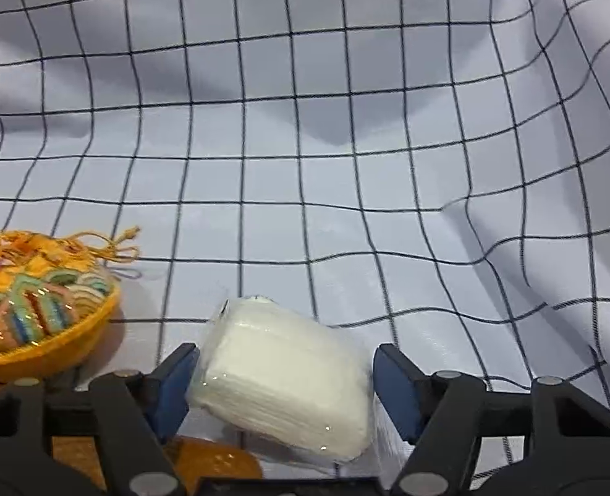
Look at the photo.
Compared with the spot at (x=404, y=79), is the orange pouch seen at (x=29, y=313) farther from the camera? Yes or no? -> no
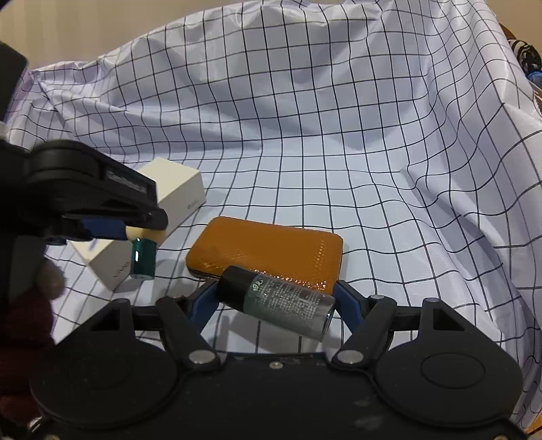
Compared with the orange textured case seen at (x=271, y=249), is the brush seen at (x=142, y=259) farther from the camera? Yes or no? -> no
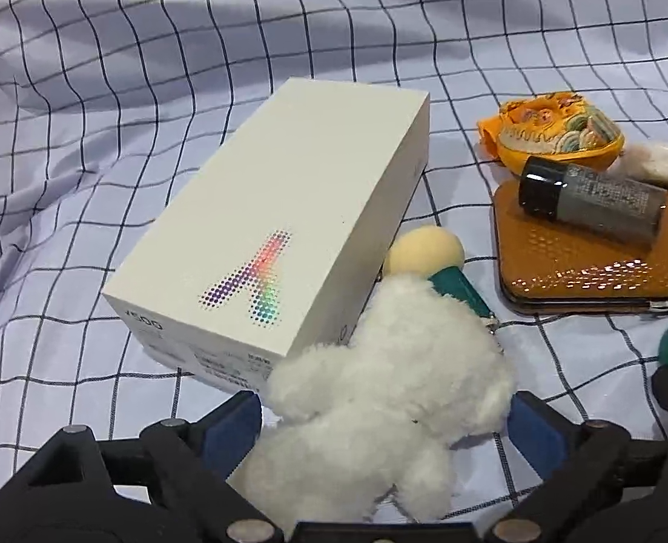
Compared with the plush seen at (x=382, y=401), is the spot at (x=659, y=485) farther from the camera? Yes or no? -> no
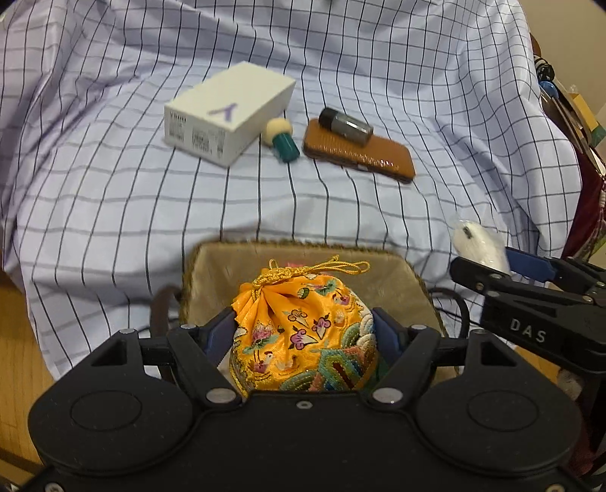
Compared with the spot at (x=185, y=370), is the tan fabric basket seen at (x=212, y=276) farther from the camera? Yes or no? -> yes
